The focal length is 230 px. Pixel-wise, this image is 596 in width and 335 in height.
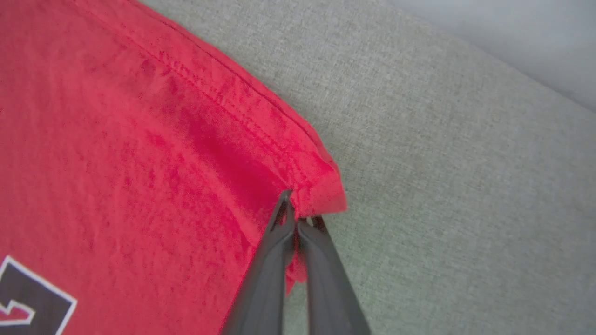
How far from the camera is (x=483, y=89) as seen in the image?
15.0cm

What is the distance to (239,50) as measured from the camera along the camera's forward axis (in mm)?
139

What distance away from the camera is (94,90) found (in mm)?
137

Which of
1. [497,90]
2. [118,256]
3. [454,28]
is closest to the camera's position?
[118,256]

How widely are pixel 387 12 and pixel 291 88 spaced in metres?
0.09

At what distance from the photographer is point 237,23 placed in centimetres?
14.1

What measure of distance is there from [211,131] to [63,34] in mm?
122

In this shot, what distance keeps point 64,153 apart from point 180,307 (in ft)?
0.37

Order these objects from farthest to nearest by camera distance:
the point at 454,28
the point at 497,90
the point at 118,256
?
the point at 454,28 → the point at 497,90 → the point at 118,256

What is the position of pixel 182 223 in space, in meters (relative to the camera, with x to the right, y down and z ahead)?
(-0.065, 0.032, 0.132)

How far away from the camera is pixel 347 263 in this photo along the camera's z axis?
5.28 inches

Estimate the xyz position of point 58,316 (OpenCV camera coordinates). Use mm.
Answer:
(-134, 84, 122)

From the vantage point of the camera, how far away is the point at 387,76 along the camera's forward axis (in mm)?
145

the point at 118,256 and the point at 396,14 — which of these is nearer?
the point at 118,256

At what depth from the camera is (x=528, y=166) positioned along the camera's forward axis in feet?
0.49

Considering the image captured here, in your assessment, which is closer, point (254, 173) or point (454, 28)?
point (254, 173)

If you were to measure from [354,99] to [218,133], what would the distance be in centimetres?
8.5

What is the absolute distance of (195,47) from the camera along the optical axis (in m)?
0.14

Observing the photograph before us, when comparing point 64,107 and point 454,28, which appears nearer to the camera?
point 64,107

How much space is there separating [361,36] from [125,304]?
0.696 ft

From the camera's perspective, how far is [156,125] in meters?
0.14

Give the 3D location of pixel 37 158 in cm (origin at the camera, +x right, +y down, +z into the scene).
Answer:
(-15.6, -0.6, 13.2)
